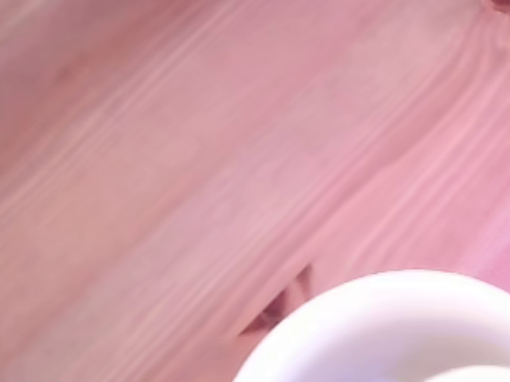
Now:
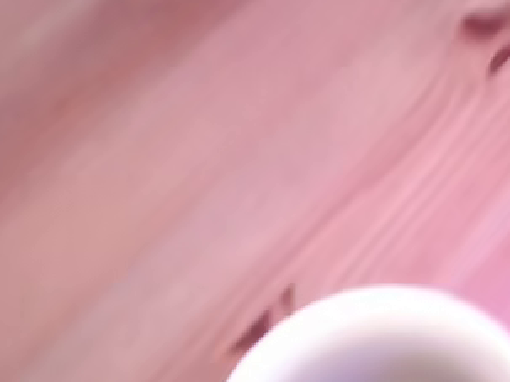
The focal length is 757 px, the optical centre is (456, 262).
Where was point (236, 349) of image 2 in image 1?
[251, 330]
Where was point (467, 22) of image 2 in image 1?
out of view
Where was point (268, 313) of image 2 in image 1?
[285, 293]
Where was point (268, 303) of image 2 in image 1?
[285, 283]
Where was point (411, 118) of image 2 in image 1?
[436, 90]
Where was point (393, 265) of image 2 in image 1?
[416, 245]
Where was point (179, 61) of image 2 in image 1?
[191, 29]
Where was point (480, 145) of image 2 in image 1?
out of view
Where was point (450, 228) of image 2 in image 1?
[477, 206]
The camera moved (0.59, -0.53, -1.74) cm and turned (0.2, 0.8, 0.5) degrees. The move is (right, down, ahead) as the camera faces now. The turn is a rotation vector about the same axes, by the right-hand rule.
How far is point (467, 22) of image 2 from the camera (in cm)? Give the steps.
In image 1: out of view, so can't triangulate
Depth by eye ≈ 30.3 cm
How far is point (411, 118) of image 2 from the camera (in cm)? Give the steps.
In image 1: (436, 90)
Lens distortion: small
Corrected for the turn = (436, 90) rotated by (-0.2, -0.8, -0.5) degrees = (424, 93)
Shift in y = 93 − 118 = -25 px
Pixels from centre = 93 − 262 = -169 px
Depth = (focal length × move down − pixels from centre × move ahead) ÷ shift = (757 × (-0.53) − (-169) × (-1.74)) ÷ (-25) = (-401.21 − 294.06) ÷ (-25) = -695.27 ÷ (-25) = 27.8 cm
